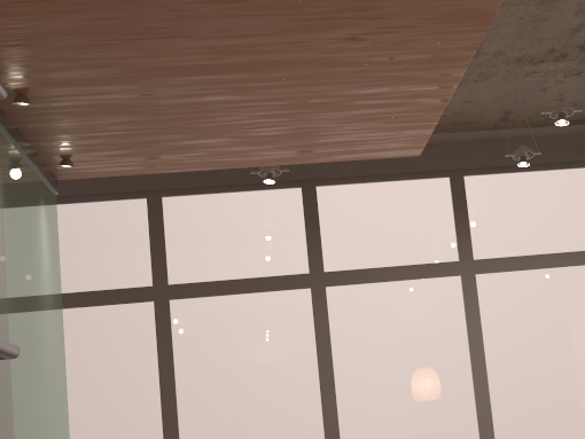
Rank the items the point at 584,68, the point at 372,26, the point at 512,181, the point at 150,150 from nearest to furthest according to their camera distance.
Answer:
the point at 372,26 → the point at 150,150 → the point at 584,68 → the point at 512,181

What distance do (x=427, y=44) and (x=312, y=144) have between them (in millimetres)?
1100

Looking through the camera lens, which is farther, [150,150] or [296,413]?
[296,413]

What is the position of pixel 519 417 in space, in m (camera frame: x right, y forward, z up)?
(1.50, 6.57, -1.32)

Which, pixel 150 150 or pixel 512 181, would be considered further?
pixel 512 181

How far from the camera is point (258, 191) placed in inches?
270

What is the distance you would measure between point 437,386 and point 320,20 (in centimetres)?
405

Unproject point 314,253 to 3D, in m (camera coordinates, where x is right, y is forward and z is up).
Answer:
(0.15, 6.77, -0.23)

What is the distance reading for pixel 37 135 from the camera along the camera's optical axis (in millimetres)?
3900

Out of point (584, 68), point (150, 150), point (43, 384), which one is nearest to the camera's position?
point (43, 384)

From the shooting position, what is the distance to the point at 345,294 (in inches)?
265

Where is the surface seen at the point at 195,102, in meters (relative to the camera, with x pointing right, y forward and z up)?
(-0.34, 3.66, 0.41)

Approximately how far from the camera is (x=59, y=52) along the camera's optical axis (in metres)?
3.14

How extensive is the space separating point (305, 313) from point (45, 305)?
287 centimetres

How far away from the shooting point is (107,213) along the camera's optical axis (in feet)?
22.3

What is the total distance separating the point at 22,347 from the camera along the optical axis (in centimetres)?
357

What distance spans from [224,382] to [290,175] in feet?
4.71

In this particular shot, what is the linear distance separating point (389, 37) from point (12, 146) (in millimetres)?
1427

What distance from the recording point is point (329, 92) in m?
3.66

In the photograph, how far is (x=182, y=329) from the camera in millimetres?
6639

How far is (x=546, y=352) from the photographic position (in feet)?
21.9

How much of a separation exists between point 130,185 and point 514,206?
2.59 m

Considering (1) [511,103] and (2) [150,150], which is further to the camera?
(1) [511,103]
